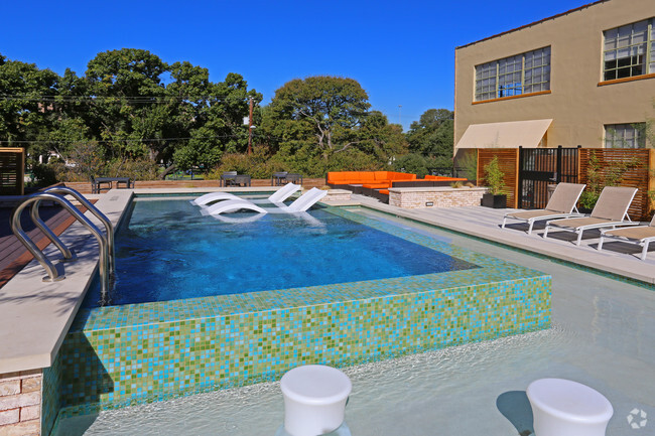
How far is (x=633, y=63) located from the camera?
678 inches

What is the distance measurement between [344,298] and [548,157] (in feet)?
38.8

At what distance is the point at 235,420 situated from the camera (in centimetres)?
342

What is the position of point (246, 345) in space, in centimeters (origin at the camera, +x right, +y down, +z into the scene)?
(-64, 101, 393)

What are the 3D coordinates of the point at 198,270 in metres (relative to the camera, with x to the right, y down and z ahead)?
(-1.78, 0.72, 6.86)

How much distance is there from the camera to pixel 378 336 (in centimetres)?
440

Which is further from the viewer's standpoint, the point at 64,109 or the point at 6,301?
the point at 64,109

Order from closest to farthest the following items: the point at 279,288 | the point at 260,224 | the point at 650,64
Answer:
1. the point at 279,288
2. the point at 260,224
3. the point at 650,64

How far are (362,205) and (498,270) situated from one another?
1000 cm

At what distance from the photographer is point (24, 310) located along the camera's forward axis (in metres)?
3.46

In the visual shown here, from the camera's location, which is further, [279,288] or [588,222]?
[588,222]

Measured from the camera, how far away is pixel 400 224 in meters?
11.9

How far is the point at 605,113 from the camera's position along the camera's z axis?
59.8ft

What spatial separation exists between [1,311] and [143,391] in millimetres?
1118

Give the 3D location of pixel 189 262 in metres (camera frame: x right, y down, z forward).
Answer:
(-2.02, 0.65, 7.32)

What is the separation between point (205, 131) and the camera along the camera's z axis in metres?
39.4

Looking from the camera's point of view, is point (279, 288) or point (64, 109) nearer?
point (279, 288)

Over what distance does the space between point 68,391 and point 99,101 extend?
38.2 meters

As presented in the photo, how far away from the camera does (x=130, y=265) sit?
702 cm

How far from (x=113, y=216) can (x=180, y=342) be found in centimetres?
647

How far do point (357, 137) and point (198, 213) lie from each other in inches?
1354

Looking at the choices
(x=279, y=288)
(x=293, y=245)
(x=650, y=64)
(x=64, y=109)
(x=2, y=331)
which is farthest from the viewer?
(x=64, y=109)

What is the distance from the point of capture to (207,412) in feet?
11.6
